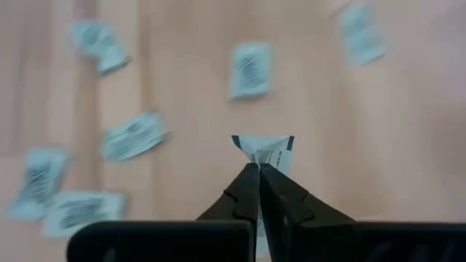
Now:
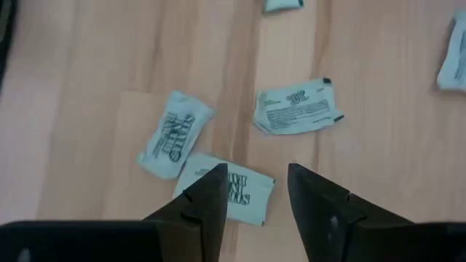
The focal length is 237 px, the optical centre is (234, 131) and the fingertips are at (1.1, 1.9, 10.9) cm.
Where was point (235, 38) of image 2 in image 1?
[81, 96]
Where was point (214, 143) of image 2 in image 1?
[75, 179]
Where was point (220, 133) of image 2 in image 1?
[78, 171]
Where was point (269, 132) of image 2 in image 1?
[117, 159]
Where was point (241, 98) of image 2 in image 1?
[91, 141]
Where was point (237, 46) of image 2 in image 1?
[83, 101]
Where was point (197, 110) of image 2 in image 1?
[55, 157]
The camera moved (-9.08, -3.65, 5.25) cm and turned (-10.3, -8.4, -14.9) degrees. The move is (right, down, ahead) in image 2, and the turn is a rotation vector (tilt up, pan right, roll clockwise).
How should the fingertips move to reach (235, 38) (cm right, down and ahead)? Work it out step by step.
In image 1: (81, 96)
Lens distortion: small
Corrected for the turn = (81, 96) rotated by (10.3, 8.4, 14.9) degrees = (138, 22)
Parallax in x = 138 - 235 = -97 px
Pixels from centre = 138 - 234 = -96 px
Depth = (focal length * move right - pixels from centre * move ahead) / parallax = (237 * (-9.08) - (-96) * 5.25) / (-97) = (-2151.96 - (-504)) / (-97) = -1647.96 / (-97) = 17.0 cm
Right of the camera = (x - centre x) * depth / focal length = (235 - 234) * 17.0 / 237 = 0.1 cm
Down from the camera = (y - centre y) * depth / focal length = (38 - 131) * 17.0 / 237 = -6.7 cm
Offset = (right, down, depth) - fingertips = (0.1, -6.7, 17.0) - (1.1, 1.9, 10.9) = (-1.0, -8.6, 6.1) cm
Between the fingers? no
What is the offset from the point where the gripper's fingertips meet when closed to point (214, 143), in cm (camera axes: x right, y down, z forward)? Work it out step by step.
In image 1: (75, 179)
Lens distortion: small
Corrected for the turn = (75, 179) rotated by (10.3, 8.4, 14.9) degrees = (121, 100)
Parallax in x = 121 - 214 = -93 px
Pixels from centre = 121 - 234 = -113 px
Depth = (focal length * move right - pixels from centre * move ahead) / parallax = (237 * (-9.08) - (-113) * 5.25) / (-93) = (-2151.96 - (-593.25)) / (-93) = -1558.71 / (-93) = 16.8 cm
Right of the camera = (x - centre x) * depth / focal length = (214 - 234) * 16.8 / 237 = -1.4 cm
Down from the camera = (y - centre y) * depth / focal length = (143 - 131) * 16.8 / 237 = 0.9 cm
Offset = (right, down, depth) - fingertips = (-1.4, 0.9, 16.8) - (1.1, 1.9, 10.9) = (-2.5, -1.0, 5.9) cm
Between the fingers? no
